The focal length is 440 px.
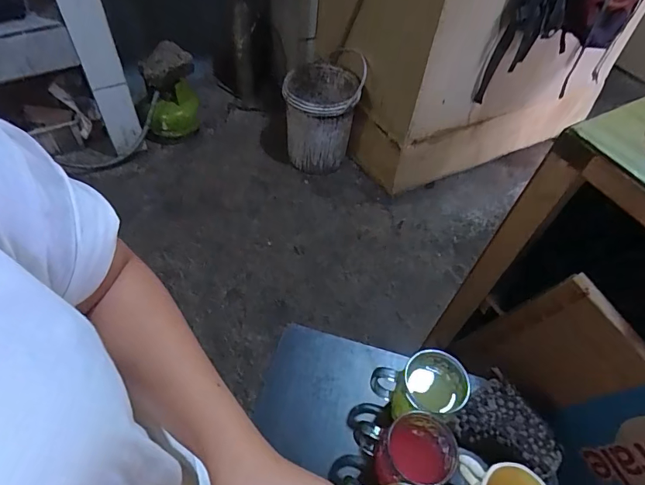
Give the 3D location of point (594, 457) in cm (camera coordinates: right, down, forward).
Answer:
(36.5, 28.8, 60.5)

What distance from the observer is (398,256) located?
166.7 centimetres

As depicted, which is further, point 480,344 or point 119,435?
point 480,344

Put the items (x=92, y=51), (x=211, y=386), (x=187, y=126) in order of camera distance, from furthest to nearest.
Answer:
(x=187, y=126)
(x=92, y=51)
(x=211, y=386)

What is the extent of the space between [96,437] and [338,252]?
1.442m

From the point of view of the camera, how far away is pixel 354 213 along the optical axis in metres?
1.771

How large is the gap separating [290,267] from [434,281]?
0.516 meters

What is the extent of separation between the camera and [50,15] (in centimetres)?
130.4

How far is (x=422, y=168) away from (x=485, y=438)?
50.78 inches

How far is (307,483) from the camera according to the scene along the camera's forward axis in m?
0.282

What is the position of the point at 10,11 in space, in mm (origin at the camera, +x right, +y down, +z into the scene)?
(-973, -720, 1313)

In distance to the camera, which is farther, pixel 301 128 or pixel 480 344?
pixel 301 128

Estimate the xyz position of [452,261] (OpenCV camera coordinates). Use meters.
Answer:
(0.478, 0.071, 1.634)

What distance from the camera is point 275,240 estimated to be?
1.622 metres

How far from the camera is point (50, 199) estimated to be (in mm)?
259

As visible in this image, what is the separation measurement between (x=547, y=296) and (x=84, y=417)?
0.561 metres

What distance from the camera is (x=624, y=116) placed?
0.562 metres

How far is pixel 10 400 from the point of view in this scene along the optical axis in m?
0.193

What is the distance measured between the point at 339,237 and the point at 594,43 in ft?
3.379

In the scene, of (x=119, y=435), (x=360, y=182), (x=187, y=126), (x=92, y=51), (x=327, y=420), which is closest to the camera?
(x=119, y=435)

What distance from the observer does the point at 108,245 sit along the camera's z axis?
322mm

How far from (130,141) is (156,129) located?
10.8 cm
